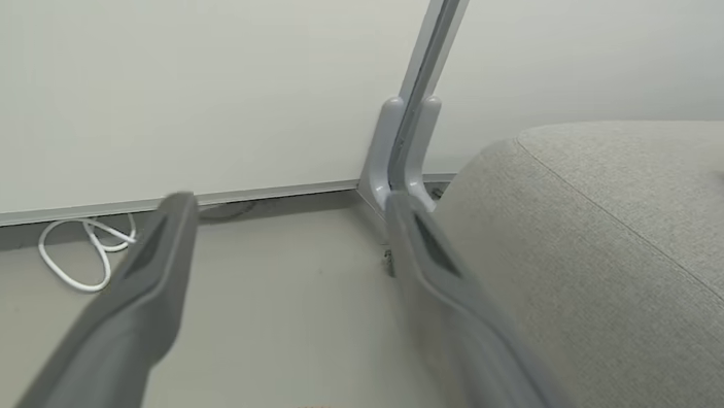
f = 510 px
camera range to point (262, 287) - 75 centimetres.
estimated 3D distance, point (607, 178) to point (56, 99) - 61 centimetres.
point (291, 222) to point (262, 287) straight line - 17 centimetres.
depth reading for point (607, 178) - 50 centimetres.
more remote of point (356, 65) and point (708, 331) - Point (356, 65).
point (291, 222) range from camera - 89 centimetres.
